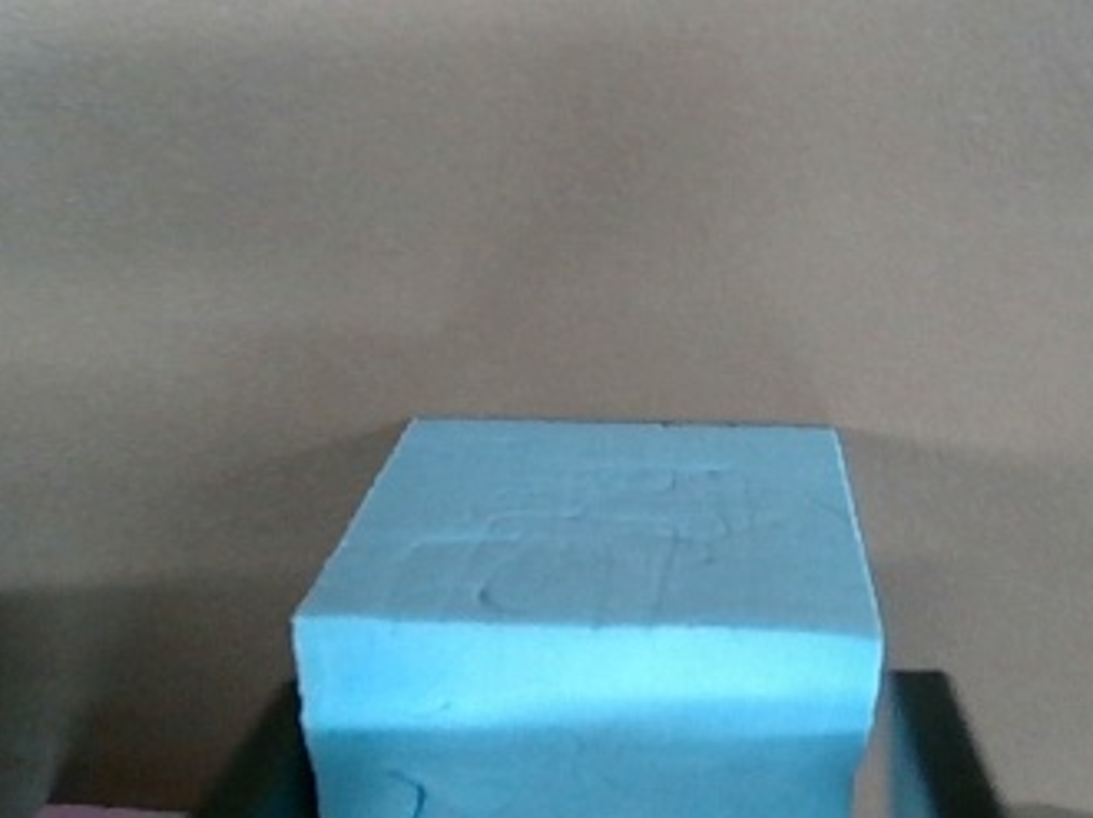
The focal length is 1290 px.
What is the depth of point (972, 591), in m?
0.192
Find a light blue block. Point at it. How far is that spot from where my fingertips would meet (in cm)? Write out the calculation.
Where the fingertips would meet: pixel (615, 723), depth: about 16.4 cm
Light blue block: pixel (594, 640), depth: about 13.2 cm
Forward = object depth - fingertip depth = 13.2 - 16.4 = -3.2 cm
Right of the fingertips: about 0.0 cm
Down from the fingertips: about -2.0 cm
Total distance = sqrt(forward^2 + right^2 + down^2) = sqrt((-3.2)^2 + 0.0^2 + (-2.0)^2) = 3.8 cm
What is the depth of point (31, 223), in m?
0.180
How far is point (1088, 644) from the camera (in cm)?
19.4
